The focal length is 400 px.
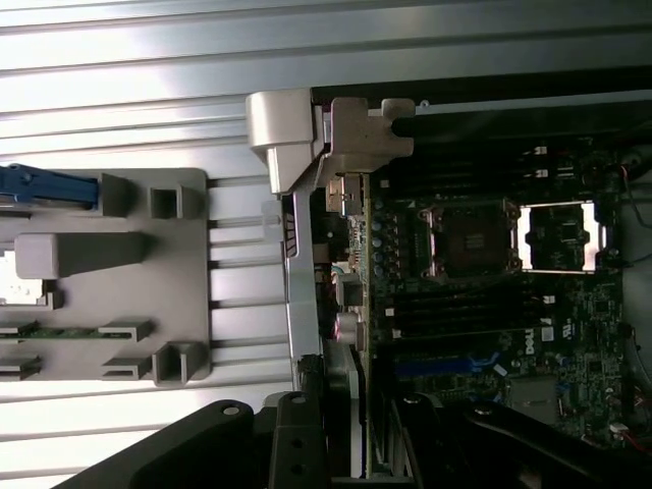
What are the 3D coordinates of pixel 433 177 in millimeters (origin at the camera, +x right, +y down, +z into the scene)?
(100, -66, 370)

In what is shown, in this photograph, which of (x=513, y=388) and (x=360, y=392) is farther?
(x=513, y=388)

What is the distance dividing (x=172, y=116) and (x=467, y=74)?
28.7 centimetres

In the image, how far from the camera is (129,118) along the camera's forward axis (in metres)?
0.387

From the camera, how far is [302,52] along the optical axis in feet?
1.253

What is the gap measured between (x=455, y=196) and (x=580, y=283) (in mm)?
148

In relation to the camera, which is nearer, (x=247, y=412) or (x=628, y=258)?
(x=247, y=412)

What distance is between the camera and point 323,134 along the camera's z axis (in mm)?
224

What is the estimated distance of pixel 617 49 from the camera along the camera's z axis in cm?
37.8

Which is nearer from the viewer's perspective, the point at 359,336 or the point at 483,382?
the point at 359,336

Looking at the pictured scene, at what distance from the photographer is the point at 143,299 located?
1.287 ft

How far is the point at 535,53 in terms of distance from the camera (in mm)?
380

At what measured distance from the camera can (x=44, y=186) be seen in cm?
28.1

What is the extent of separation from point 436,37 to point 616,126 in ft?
0.578

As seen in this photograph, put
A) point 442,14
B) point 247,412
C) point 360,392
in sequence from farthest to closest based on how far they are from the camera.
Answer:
point 442,14 → point 360,392 → point 247,412

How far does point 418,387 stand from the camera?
384 mm

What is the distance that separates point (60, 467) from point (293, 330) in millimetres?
359

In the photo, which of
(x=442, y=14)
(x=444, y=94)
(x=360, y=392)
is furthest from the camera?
(x=442, y=14)

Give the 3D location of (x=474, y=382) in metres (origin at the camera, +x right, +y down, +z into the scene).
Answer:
(0.144, 0.128, 0.384)

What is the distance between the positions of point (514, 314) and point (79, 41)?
1.608 ft

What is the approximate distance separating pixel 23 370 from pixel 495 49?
0.542 metres

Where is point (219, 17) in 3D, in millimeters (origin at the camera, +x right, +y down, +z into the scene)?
(-101, -222, 380)

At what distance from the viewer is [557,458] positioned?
8.0 centimetres
